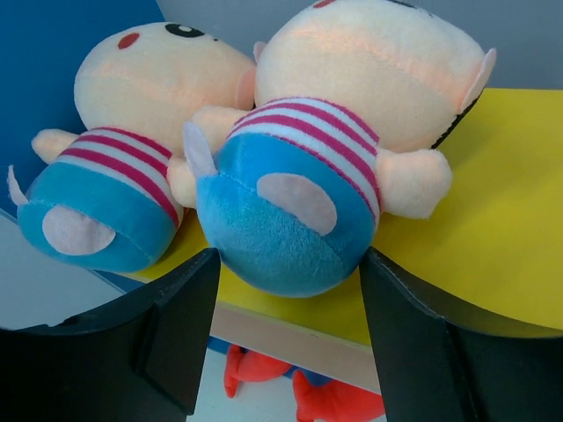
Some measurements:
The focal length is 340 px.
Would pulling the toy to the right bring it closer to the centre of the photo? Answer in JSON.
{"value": "yes"}
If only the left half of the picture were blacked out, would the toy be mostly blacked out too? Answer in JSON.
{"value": "yes"}
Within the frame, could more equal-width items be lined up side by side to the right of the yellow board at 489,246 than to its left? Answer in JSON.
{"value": "no"}
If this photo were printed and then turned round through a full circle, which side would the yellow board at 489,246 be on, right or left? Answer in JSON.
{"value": "right"}
